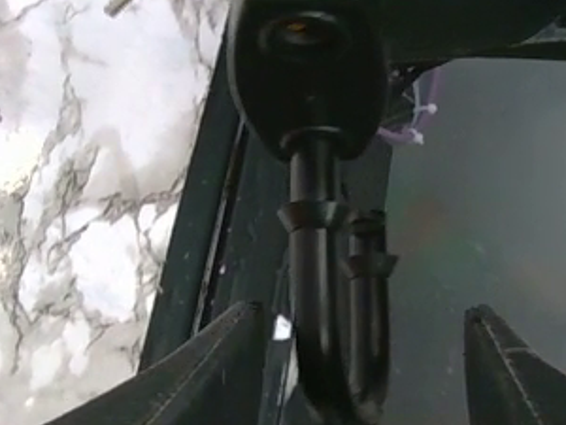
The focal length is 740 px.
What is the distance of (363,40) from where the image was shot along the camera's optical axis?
10.9cm

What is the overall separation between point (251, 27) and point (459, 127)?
567 millimetres

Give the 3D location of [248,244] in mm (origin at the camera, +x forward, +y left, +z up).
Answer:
(472, 21, -20)

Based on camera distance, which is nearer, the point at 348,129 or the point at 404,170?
the point at 348,129

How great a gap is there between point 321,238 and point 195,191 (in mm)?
335

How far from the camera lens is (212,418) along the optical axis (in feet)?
0.364

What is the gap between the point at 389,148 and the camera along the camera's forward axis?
1.903ft

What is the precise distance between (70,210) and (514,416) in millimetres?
348

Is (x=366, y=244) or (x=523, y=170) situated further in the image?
(x=523, y=170)

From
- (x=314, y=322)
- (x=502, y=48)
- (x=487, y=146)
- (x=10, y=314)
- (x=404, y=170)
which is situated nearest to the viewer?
(x=314, y=322)

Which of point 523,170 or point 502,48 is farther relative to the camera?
point 523,170

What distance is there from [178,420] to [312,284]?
38 millimetres

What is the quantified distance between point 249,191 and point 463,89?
0.916 feet

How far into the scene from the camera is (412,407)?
1.730ft

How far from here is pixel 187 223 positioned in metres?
0.450

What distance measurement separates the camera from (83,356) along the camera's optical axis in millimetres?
389

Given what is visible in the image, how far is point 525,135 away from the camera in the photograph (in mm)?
721

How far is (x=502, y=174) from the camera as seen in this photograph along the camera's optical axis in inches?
26.69

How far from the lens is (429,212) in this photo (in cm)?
59.4

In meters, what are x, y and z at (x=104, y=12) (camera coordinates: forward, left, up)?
(0.446, 0.101, 0.115)

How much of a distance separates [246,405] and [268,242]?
0.350m

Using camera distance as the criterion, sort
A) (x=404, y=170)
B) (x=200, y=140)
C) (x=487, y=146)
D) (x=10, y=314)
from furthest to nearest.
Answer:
(x=487, y=146)
(x=404, y=170)
(x=200, y=140)
(x=10, y=314)

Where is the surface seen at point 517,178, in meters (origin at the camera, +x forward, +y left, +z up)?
(0.694, -0.227, 0.033)
